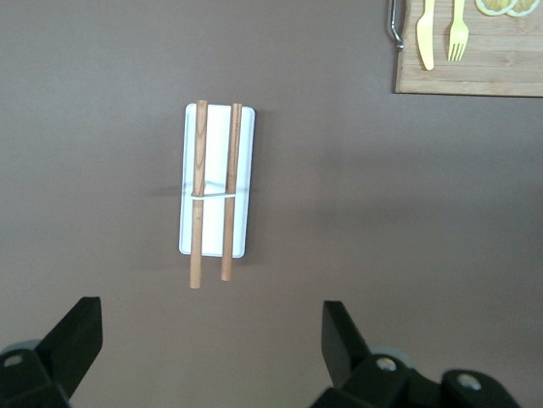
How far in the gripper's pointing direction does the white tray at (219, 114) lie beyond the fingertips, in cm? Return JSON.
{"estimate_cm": 40.4}
